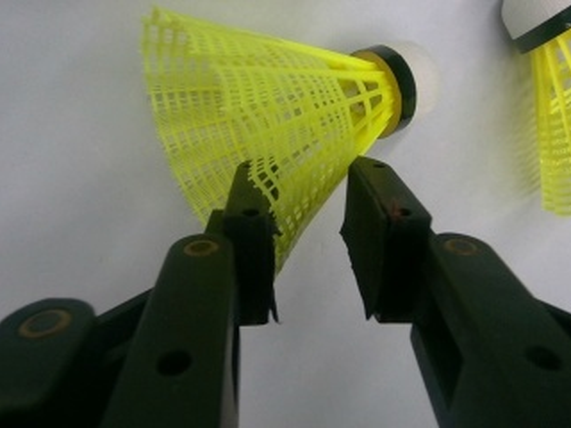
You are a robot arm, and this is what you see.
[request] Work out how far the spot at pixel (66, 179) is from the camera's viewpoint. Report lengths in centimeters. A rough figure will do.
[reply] 11 cm
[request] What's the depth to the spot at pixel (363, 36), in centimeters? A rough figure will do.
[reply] 13 cm
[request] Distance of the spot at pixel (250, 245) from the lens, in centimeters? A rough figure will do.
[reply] 8 cm
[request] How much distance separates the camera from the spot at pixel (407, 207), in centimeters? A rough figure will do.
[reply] 8 cm
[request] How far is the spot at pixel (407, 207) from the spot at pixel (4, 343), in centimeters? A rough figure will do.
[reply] 7 cm
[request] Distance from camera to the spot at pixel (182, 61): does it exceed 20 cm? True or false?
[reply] False
